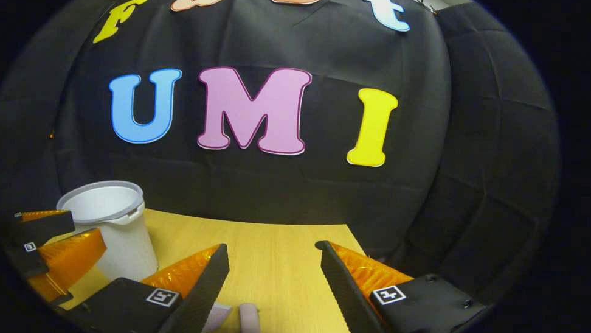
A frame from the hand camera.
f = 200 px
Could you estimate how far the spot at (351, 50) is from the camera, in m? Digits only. 0.424
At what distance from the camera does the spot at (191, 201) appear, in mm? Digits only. 512
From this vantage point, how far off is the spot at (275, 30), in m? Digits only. 0.377
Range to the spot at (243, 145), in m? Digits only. 0.476
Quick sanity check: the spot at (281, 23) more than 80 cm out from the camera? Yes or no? No.
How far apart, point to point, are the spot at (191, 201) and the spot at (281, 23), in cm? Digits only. 62.7
